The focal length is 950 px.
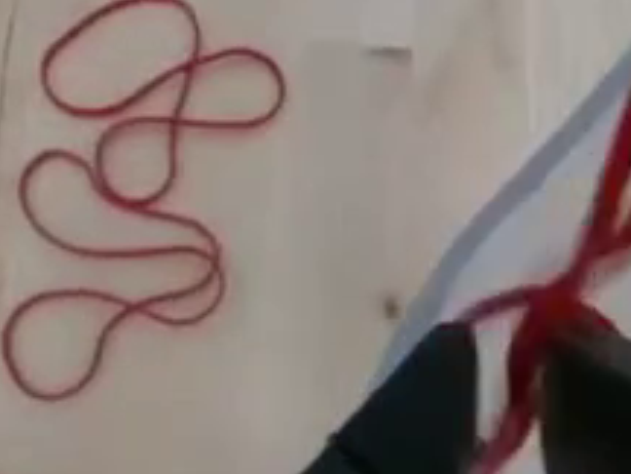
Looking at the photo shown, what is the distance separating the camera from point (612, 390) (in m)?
0.082

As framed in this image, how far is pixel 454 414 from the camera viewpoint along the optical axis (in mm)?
79

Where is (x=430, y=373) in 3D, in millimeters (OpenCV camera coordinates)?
(11, 12, 88)

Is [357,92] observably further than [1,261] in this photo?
Yes

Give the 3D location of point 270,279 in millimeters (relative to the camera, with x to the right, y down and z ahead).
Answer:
(-14, 14, 327)

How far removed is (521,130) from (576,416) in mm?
268

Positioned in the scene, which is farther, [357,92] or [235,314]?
[357,92]

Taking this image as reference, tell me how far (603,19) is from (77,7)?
0.647 ft

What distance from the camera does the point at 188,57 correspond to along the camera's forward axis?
1.127 ft

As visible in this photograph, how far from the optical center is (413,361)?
0.092 meters

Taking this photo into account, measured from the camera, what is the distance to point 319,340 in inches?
12.71

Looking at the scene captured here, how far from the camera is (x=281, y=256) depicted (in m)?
0.329

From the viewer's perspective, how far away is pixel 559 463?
0.311 ft

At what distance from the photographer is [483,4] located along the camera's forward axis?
0.356 m

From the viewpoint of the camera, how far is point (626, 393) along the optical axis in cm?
8.0

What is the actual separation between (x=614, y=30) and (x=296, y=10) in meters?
0.124

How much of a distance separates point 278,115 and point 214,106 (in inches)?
0.90

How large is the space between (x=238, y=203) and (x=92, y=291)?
0.183ft

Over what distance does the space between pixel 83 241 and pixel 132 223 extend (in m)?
0.017

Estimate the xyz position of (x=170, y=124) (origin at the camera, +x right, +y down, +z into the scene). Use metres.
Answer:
(-0.049, -0.040, 0.336)
